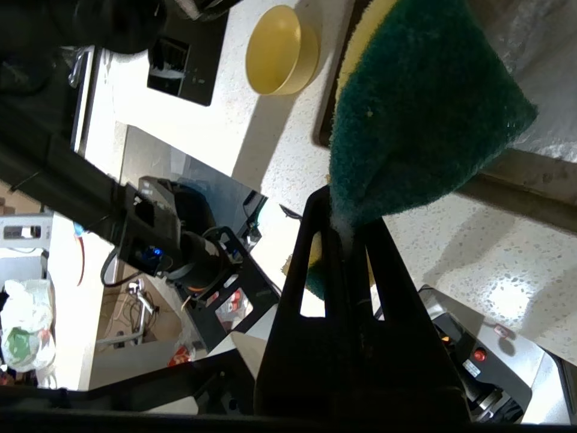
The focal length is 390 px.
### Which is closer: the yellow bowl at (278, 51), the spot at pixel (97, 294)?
The closer one is the yellow bowl at (278, 51).

